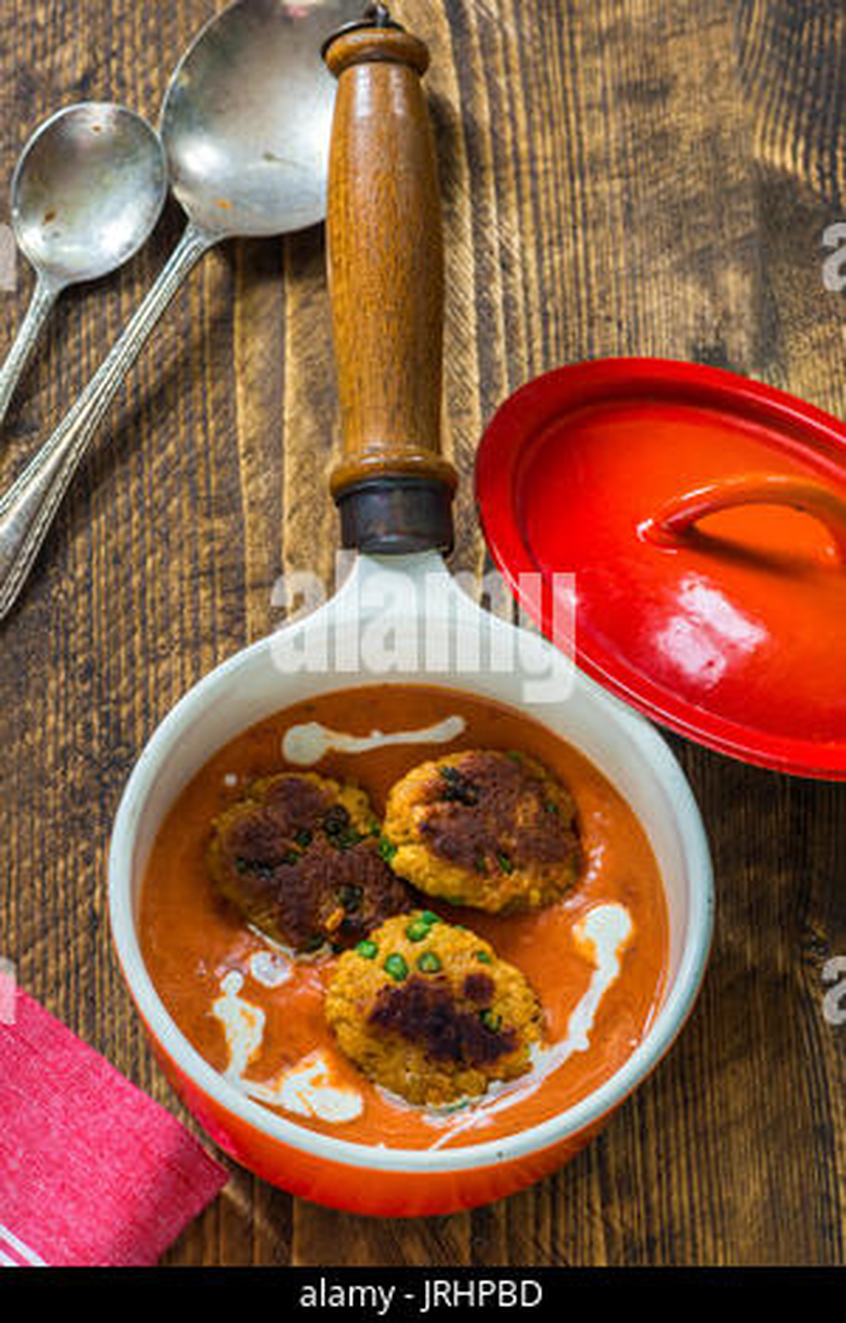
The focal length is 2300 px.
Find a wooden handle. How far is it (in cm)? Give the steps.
Pixel: (387, 297)
Opposite edges: (382, 9), (399, 551)
Apparent span = √((399 - 382)² + (551 - 9)²) = 542 px
Actual span ≈ 15.7 cm
Depth = focal length · actual span / apparent span = 2300 · 15.7 / 542 = 66.6 cm
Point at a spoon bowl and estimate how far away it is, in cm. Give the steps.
Pixel: (88, 193)
Opposite edges: (52, 277), (122, 108)
Apparent span = √((122 - 52)² + (277 - 108)²) = 183 px
Actual span ≈ 6.0 cm
Depth = focal length · actual span / apparent span = 2300 · 6.0 / 183 = 75.4 cm
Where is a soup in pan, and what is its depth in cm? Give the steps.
Pixel: (407, 918)
Opposite edges: (148, 873), (661, 963)
Apparent span = √((661 - 148)² + (963 - 873)²) = 521 px
Actual span ≈ 15.0 cm
Depth = focal length · actual span / apparent span = 2300 · 15.0 / 521 = 66.2 cm
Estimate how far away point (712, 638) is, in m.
0.65
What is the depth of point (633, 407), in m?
0.69
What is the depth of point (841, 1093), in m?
0.69
